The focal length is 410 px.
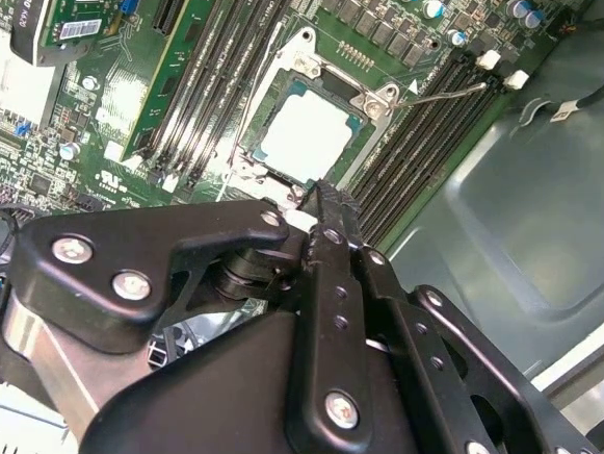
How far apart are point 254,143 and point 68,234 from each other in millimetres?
182

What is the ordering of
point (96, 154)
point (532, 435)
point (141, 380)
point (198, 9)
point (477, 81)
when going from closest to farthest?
point (141, 380), point (532, 435), point (198, 9), point (477, 81), point (96, 154)

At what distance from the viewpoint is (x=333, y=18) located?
0.709ft

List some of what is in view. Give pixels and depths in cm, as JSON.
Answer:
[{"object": "locking lever", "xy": [448, 94], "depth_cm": 23.3}]

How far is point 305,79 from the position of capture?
0.228 meters

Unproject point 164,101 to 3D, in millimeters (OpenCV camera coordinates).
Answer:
(-75, -68, 224)

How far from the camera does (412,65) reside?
0.728 feet

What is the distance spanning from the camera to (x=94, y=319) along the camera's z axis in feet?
0.208

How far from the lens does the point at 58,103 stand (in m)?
0.237

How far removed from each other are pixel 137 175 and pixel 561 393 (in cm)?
24.3

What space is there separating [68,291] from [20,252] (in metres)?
0.011

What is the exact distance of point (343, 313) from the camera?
3.35 inches

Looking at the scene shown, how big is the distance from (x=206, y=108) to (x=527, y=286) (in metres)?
0.187

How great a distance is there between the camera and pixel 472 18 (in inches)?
8.54

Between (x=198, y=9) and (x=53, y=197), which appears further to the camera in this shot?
(x=53, y=197)

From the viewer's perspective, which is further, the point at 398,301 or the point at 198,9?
the point at 198,9

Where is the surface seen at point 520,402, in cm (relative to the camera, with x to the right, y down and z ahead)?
(4.9, 4.0, 9.2)

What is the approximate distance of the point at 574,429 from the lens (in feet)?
0.297
